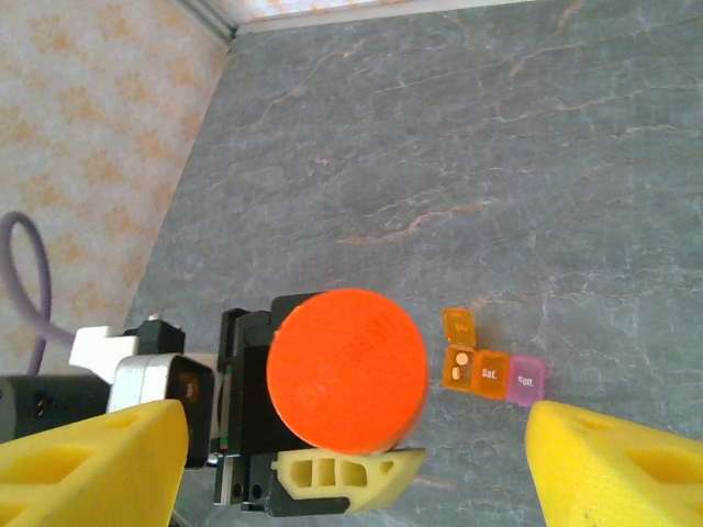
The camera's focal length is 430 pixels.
How wide is the orange cap from the gripper's point of view?
Around 5.0 cm, I'd say.
Estimate the camera's range to the orange cap.
That's 13.1 cm.
